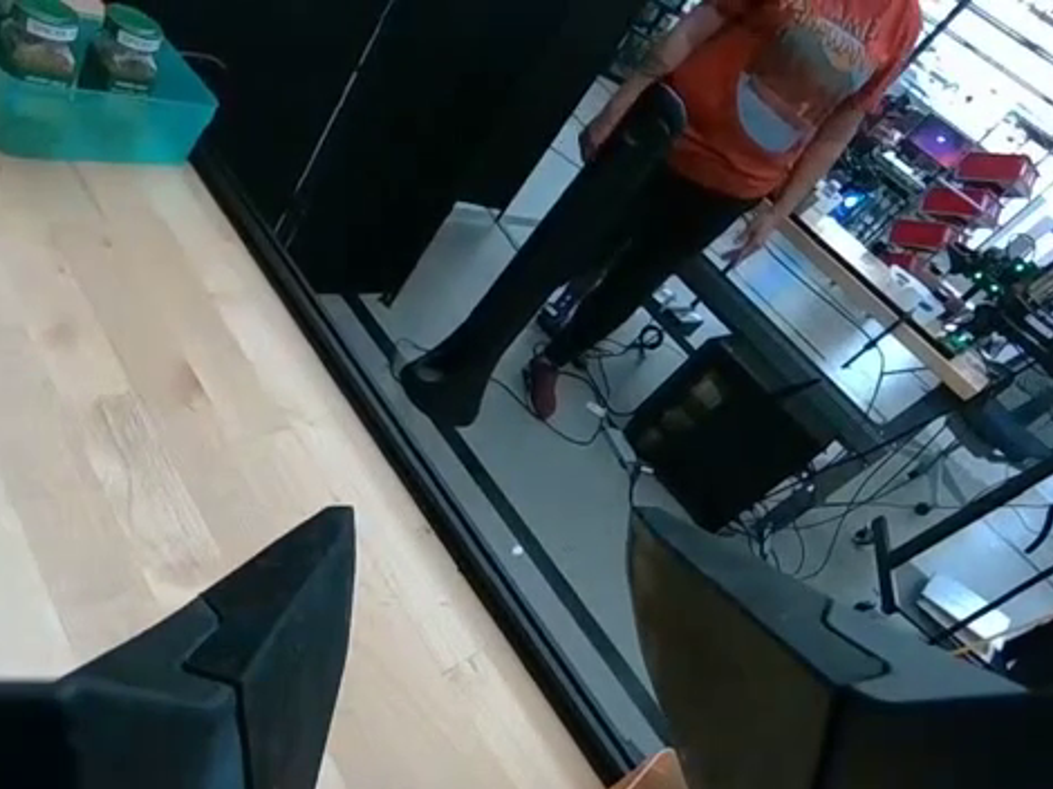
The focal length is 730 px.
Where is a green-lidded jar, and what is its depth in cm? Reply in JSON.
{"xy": [119, 66], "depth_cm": 57.5}
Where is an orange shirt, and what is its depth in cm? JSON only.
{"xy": [803, 57], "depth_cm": 158.7}
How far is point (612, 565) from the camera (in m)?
2.012
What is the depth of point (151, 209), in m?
0.604
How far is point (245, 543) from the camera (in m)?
0.434
